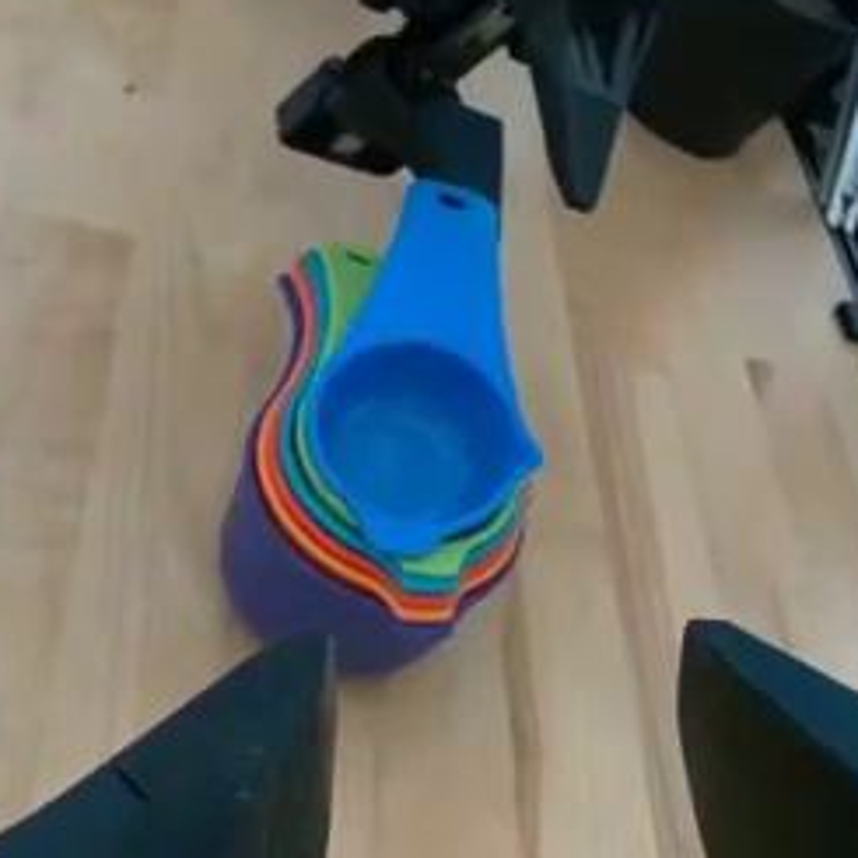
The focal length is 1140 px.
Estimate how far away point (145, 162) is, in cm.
45.7
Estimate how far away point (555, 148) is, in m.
0.35
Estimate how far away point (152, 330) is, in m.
0.40
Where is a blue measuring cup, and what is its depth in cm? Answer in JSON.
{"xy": [421, 443], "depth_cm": 33.0}
